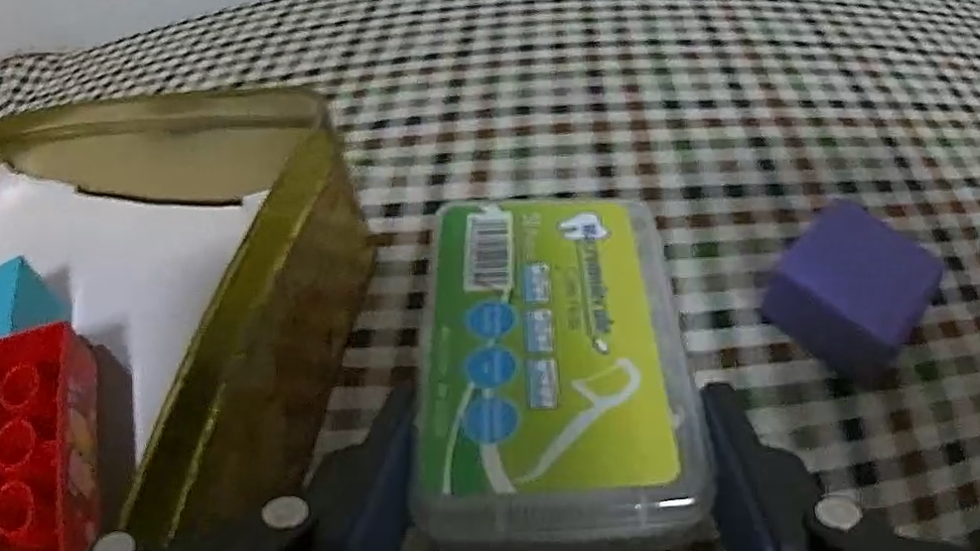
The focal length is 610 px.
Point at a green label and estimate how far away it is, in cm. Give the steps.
Position in the image: (546, 381)
Endpoints: (429, 353), (654, 339)
Size in pixels = √((654 − 429)² + (353 − 339)²) = 225 px
Real size ≈ 4.2 cm
Depth = focal length × real size / size in pixels = 610 × 4.2 / 225 = 11.4 cm
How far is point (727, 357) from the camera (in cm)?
18.2
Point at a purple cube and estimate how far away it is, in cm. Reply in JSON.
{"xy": [850, 292], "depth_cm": 16.7}
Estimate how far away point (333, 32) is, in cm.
33.2
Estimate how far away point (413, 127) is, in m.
0.266
